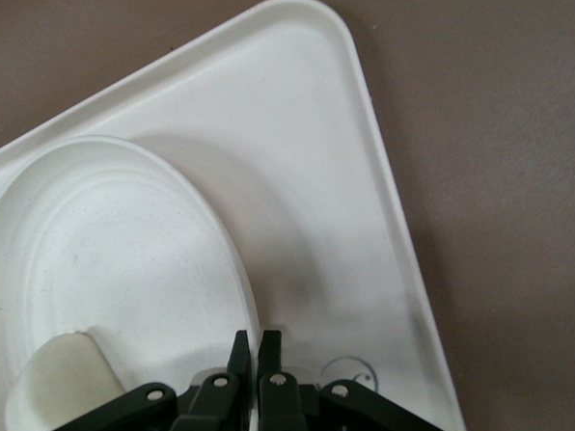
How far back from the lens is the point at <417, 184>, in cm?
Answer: About 15.3 cm.
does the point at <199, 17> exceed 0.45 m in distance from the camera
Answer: No.
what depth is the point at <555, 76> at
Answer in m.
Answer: Maybe 0.135 m.
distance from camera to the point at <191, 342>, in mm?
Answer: It's roughly 184 mm from the lens.
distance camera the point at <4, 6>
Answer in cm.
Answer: Maybe 24.7 cm.
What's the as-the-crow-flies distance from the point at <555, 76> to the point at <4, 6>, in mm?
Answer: 322 mm or so.
